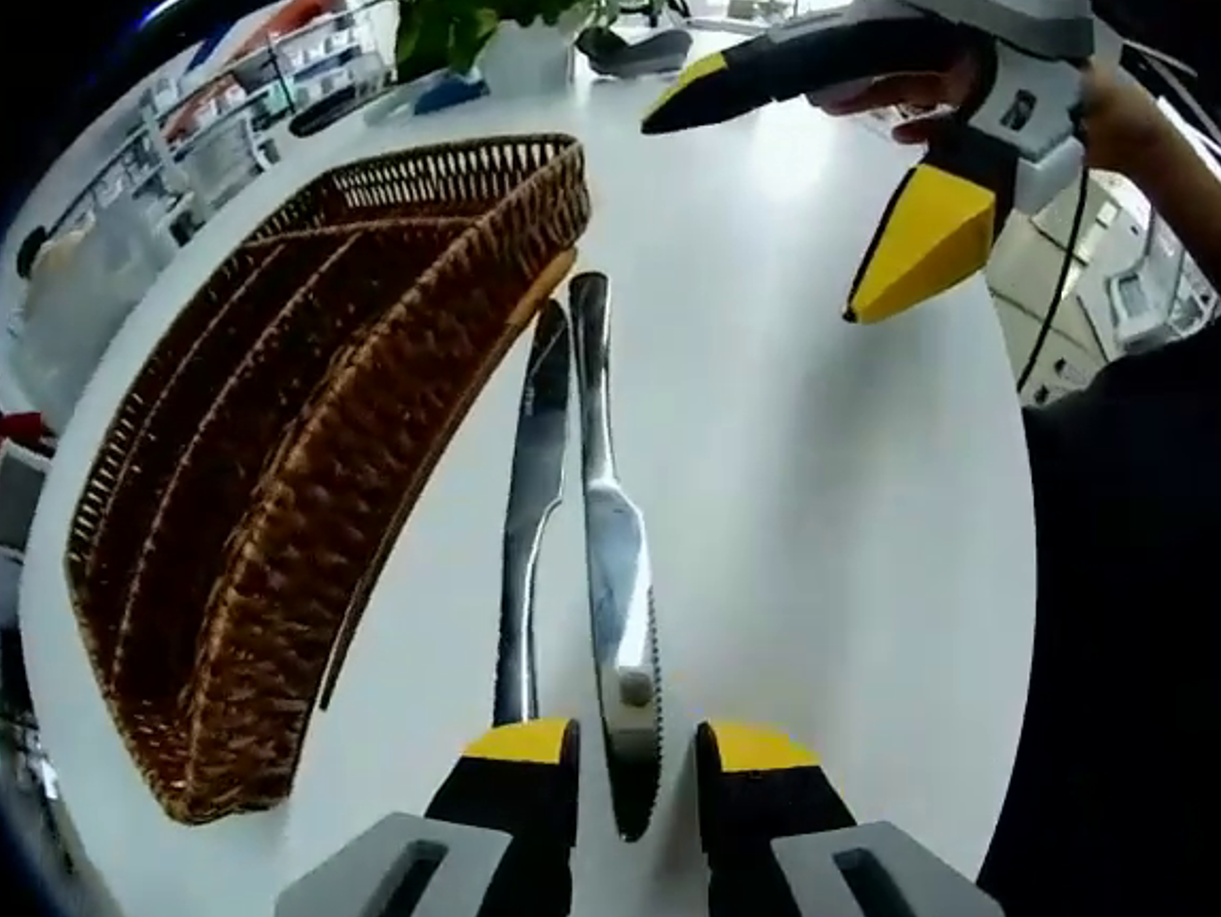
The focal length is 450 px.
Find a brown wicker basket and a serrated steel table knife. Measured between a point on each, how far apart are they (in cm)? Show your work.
Brown wicker basket: at (281, 430), depth ≈ 15.8 cm
Serrated steel table knife: at (615, 537), depth ≈ 14.5 cm
Difference across the image ≈ 16.6 cm
Depth difference = 15.8 - 14.5 = 1.3 cm
Straight-line distance = sqrt(difference across the image^2 + depth difference^2) = sqrt(16.6^2 + 1.3^2) = 16.7 cm
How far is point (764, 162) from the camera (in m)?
0.27
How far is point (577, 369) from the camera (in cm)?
17.4
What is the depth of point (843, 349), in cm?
17.8
